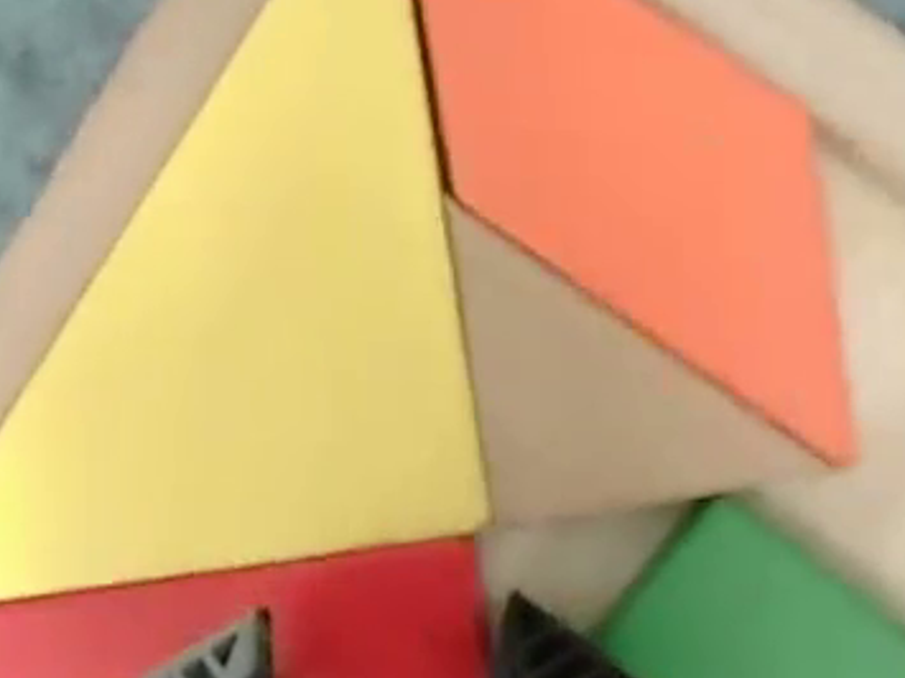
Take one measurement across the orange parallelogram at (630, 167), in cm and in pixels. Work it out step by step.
True span ≈ 2.3 cm
Edge pixels: (561, 268), (715, 46)
Apparent span = √((715 − 561)² + (268 − 46)²) = 270 px
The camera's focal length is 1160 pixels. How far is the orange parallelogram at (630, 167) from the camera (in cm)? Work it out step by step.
Distance = focal length × true span / apparent span = 1160 × 2.3 / 270 = 9.9 cm
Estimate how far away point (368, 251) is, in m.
0.108
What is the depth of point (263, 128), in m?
0.106
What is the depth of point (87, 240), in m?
0.111
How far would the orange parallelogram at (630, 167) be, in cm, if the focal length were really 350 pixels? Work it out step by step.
Distance = focal length × true span / apparent span = 350 × 2.3 / 270 = 3.0 cm
